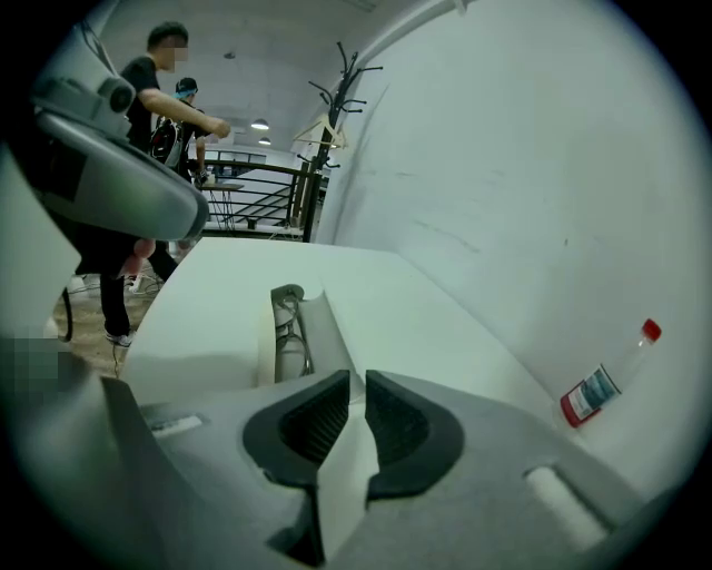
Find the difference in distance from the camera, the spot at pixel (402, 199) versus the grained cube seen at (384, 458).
I don't see a grained cube.

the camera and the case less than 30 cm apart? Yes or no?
Yes.

